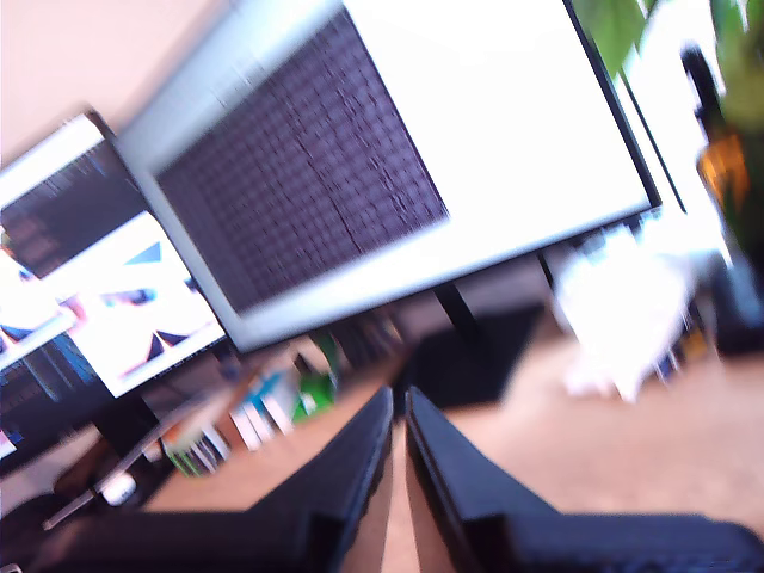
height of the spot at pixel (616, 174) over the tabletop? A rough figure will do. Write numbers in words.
Six inches
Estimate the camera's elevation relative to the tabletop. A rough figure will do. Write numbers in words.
Eleven inches
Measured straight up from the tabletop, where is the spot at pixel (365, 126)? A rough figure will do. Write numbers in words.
Eleven inches
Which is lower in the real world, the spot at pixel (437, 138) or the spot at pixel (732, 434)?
The spot at pixel (732, 434)
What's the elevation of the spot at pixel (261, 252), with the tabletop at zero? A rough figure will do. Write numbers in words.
Nine inches
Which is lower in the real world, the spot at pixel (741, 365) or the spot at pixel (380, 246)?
The spot at pixel (741, 365)
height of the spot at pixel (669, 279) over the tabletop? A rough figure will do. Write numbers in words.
Two inches
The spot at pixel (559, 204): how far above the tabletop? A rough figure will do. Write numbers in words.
Six inches
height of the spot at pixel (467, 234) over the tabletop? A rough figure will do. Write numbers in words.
Six inches
